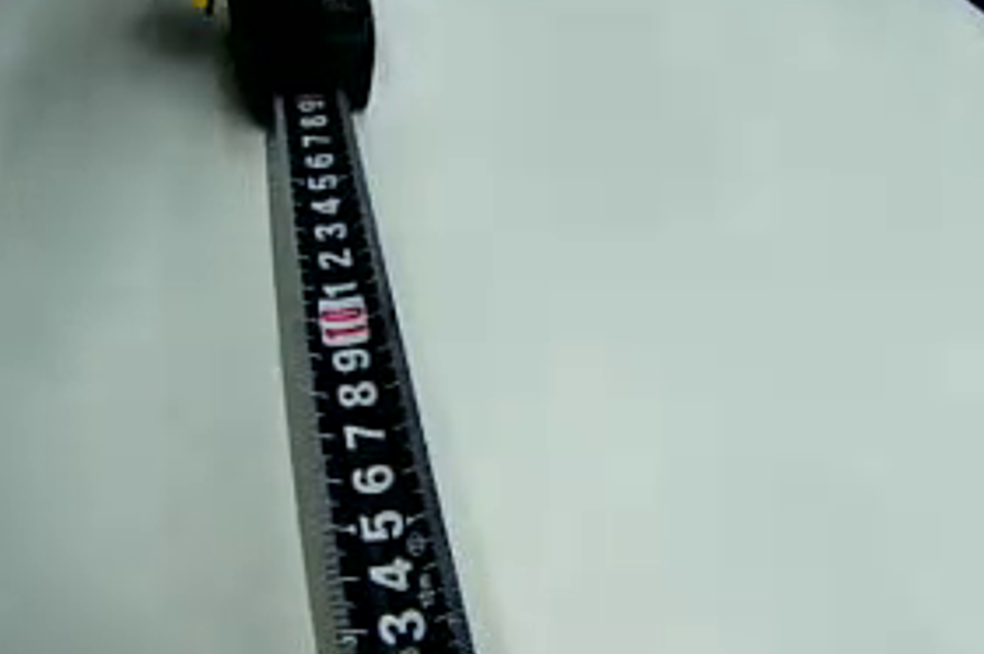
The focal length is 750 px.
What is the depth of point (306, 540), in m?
0.147
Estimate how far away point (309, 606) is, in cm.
13.9
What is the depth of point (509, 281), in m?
0.187
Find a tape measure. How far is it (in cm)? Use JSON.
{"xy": [376, 554], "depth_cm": 13.8}
